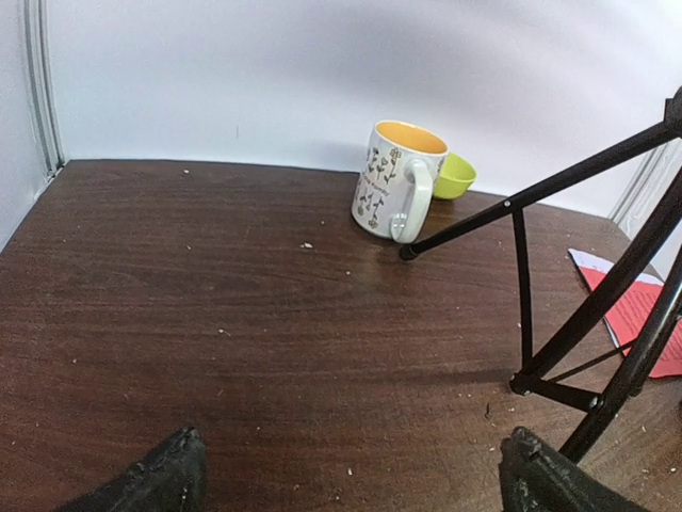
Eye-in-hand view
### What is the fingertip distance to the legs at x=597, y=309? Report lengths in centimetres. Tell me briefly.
I'd put it at 21.0 centimeters.

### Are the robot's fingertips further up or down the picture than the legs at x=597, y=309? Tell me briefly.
The robot's fingertips are further down in the picture.

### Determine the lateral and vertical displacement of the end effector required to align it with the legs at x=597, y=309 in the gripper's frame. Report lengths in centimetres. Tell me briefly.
Go 17.2 centimeters right and 2.8 centimeters down.

